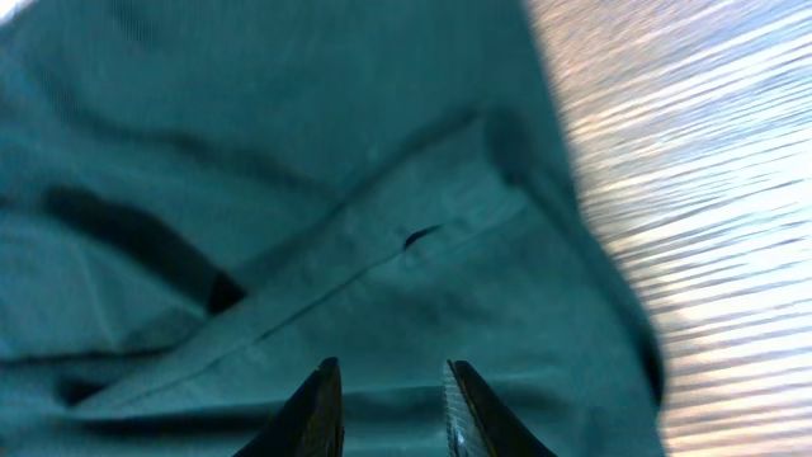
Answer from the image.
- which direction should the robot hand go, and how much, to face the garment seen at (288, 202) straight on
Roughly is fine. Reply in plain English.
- You'd go 2 in to the left and 1 in up.
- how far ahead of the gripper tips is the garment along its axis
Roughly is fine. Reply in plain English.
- Around 3 in to go.
